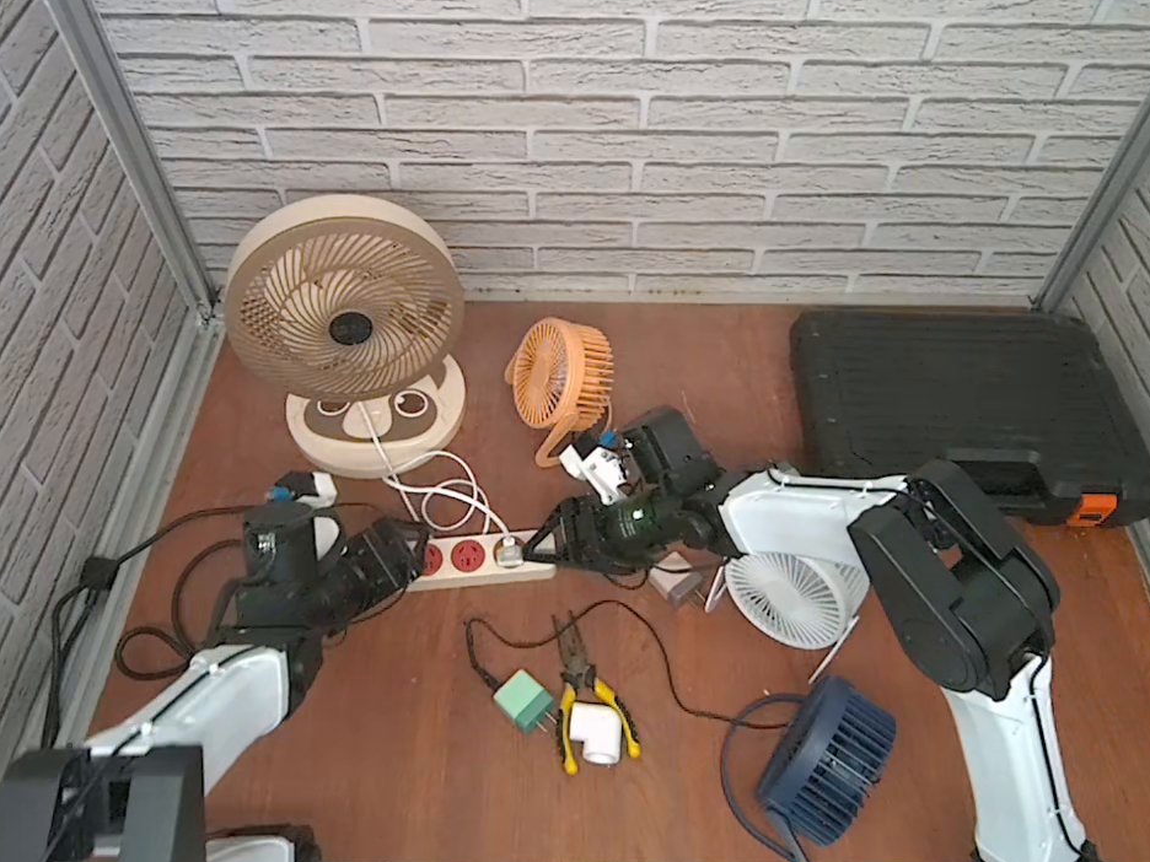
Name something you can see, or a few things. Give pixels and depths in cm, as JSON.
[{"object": "green plug adapter", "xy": [521, 698], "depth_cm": 86.0}, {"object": "yellow handled pliers", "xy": [578, 678], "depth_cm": 88.5}, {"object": "thin black fan cable", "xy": [494, 683], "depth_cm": 87.7}, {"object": "white plug adapter", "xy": [597, 726], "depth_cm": 84.2}, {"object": "navy blue desk fan", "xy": [826, 761], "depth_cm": 72.0}, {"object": "large beige desk fan", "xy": [350, 307], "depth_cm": 87.3}]
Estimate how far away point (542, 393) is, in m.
1.025
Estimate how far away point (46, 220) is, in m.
0.911
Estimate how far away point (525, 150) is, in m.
1.086
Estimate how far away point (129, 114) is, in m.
1.019
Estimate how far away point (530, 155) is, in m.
1.088
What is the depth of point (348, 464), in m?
1.042
